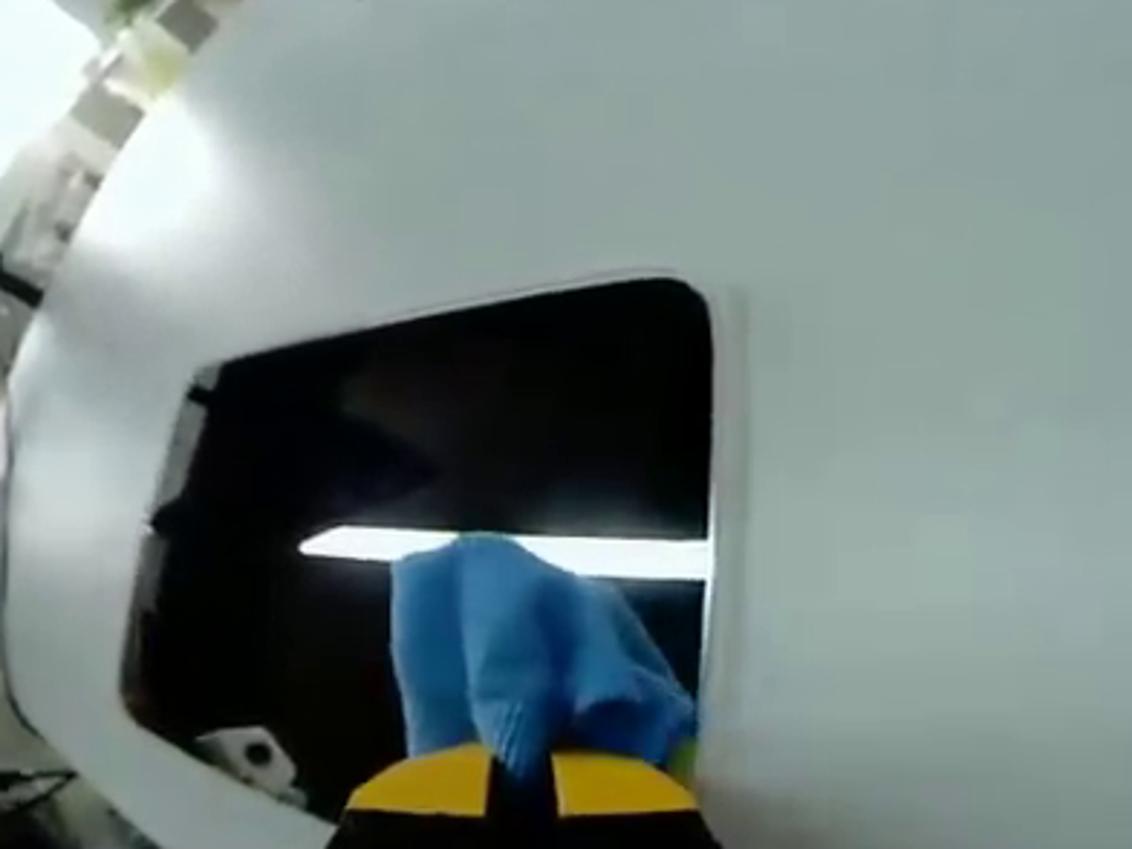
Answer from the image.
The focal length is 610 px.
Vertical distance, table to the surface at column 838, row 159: 0 centimetres
